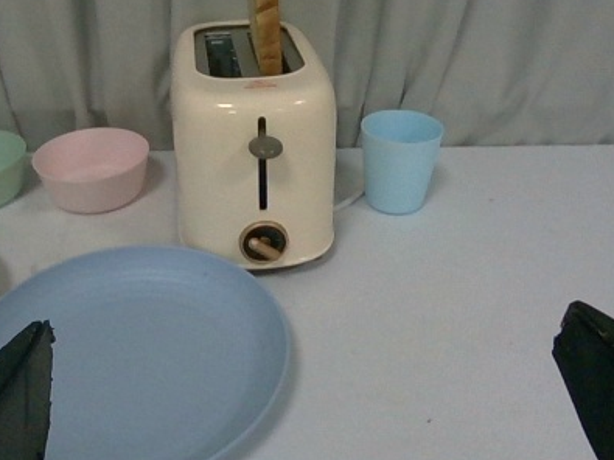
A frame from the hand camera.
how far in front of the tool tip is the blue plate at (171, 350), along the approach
24.9 centimetres
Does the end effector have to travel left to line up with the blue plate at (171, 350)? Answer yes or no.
Yes
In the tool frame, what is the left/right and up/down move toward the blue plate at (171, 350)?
Left: 5.0 centimetres, down: 25.4 centimetres
